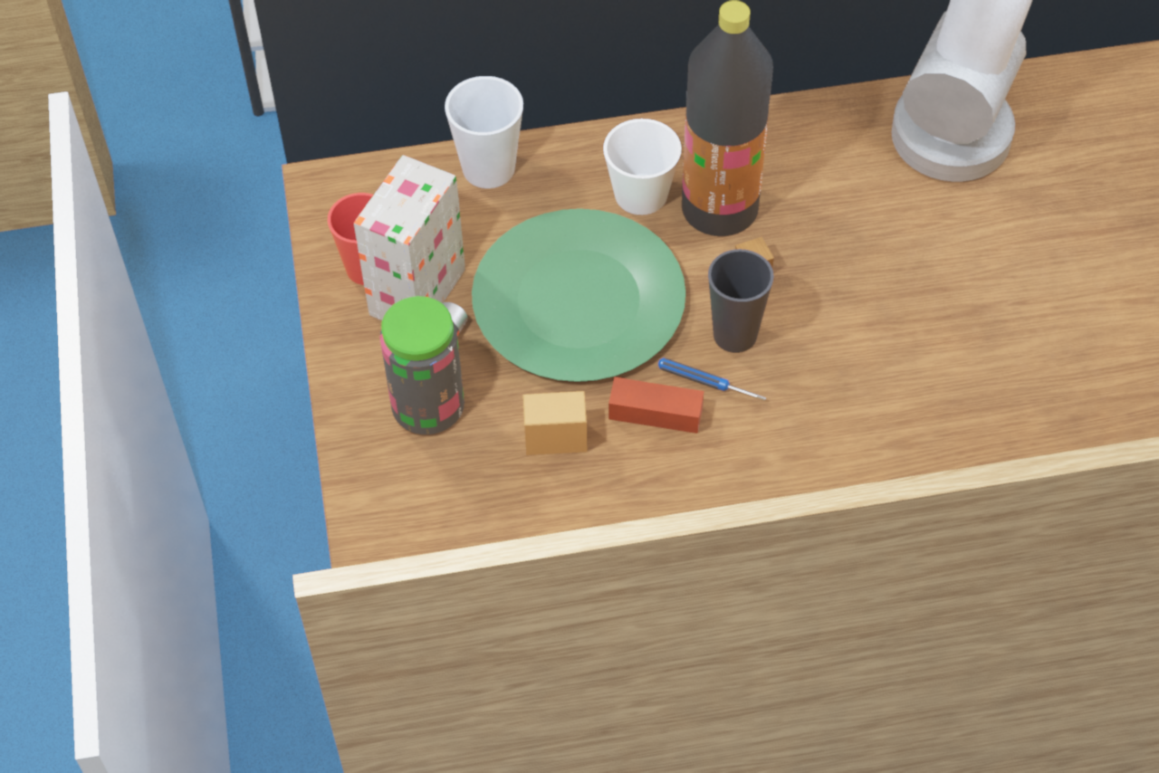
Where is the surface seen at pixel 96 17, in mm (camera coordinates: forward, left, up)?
(3522, 849, 648)

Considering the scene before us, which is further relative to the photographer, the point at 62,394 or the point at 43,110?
the point at 43,110

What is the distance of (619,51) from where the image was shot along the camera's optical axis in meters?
2.663

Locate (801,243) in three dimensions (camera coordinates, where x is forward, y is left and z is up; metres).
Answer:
(2.247, -0.249, 0.160)

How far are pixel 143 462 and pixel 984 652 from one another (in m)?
1.005

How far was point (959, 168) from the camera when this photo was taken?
2.271 m

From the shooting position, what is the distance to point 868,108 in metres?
2.358

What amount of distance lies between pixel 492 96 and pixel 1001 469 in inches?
34.01

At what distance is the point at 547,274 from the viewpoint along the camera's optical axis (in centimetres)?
222.2

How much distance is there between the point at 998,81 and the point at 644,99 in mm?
671

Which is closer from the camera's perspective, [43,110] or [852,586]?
[852,586]

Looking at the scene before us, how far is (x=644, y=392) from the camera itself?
2.101 m

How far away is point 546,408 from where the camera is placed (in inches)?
80.99

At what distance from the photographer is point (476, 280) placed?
2.205 m

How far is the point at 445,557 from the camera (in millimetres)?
1598

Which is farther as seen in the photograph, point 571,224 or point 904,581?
point 571,224

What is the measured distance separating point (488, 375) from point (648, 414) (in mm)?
184

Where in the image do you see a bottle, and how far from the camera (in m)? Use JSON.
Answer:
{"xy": [725, 126], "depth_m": 2.099}
